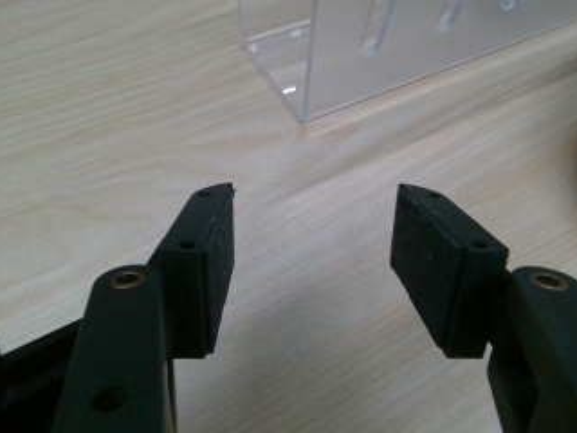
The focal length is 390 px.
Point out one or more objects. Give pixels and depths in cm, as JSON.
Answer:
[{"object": "rack", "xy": [410, 46], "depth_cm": 16.9}]

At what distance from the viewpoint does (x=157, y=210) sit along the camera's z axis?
150 mm

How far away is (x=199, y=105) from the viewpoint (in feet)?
0.591

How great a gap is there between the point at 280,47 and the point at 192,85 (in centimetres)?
5.2

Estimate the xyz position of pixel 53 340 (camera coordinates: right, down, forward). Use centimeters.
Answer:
(-4.0, 2.1, 6.7)

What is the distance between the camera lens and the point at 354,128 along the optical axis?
17.6 centimetres

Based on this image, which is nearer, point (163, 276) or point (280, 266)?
point (163, 276)

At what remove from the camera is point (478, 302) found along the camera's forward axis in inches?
3.09

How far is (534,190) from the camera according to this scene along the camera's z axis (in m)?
0.163

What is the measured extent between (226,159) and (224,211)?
7.2 cm

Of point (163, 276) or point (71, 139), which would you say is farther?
point (71, 139)

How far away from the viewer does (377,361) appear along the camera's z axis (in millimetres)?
125

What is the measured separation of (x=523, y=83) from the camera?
0.197 m

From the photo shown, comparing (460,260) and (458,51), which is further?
(458,51)

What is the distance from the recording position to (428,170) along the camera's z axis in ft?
0.543

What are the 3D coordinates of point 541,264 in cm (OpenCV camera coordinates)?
(9.4, 1.8, 14.5)

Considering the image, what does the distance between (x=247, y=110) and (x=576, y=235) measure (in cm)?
14.5

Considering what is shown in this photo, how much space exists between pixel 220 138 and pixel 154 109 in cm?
3.6
